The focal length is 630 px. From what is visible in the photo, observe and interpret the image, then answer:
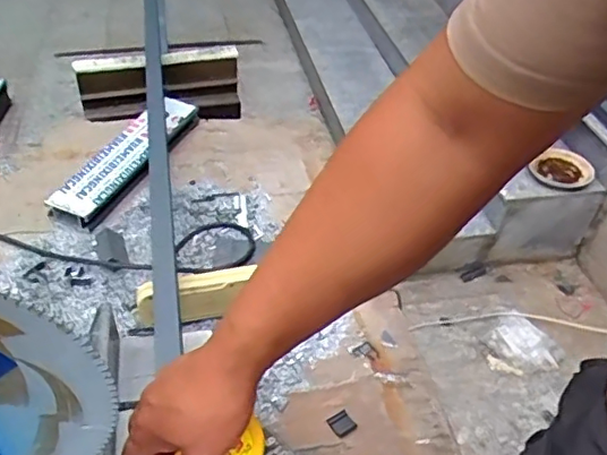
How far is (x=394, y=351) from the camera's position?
0.786 metres

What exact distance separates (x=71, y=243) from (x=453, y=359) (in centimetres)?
109.3

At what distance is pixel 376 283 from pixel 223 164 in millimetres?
672

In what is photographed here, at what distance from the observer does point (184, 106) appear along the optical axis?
1184mm

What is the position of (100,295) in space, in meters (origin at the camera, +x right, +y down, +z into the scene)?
(-0.274, 0.092, 0.836)

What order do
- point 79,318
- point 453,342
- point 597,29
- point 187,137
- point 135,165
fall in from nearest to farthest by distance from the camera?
point 597,29, point 79,318, point 135,165, point 187,137, point 453,342

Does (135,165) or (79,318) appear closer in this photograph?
(79,318)

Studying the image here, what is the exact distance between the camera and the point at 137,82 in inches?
49.22

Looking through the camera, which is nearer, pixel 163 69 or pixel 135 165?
pixel 135 165

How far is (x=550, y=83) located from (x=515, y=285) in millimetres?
1664

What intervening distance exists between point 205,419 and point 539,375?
4.457ft

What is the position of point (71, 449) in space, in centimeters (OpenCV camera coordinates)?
(-14.8, 14.2, 39.4)

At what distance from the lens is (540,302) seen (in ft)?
6.080

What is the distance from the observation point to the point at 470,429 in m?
1.506

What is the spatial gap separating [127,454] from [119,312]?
32.5cm

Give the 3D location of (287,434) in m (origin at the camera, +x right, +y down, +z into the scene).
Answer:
(-0.018, 0.228, 0.695)

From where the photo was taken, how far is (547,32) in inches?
12.38

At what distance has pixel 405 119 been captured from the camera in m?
0.405

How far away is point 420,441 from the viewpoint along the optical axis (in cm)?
69.4

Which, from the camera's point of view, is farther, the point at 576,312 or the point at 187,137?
the point at 576,312

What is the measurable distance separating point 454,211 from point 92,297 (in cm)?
57.4

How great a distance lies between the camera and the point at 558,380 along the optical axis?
5.351ft

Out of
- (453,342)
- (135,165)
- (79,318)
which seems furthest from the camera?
(453,342)
